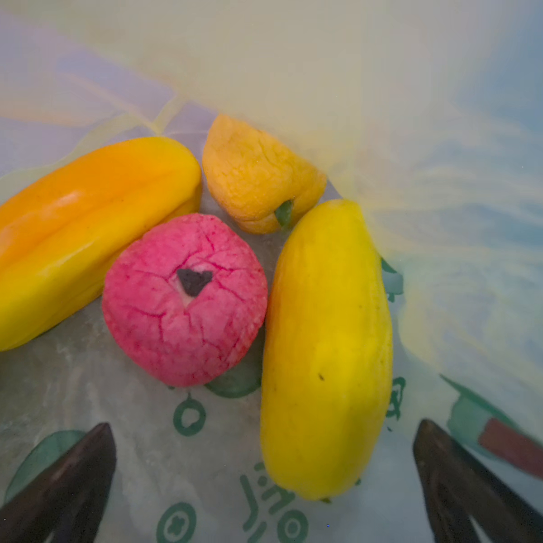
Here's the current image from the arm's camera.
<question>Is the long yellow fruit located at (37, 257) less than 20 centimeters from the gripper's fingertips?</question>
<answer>Yes.</answer>
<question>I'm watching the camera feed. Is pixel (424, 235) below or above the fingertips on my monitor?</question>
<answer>Above.</answer>
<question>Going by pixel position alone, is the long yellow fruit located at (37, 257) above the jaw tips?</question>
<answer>Yes.</answer>
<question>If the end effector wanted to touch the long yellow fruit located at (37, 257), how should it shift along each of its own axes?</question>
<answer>Left: 9.1 centimeters, up: 3.3 centimeters and forward: 5.3 centimeters.</answer>
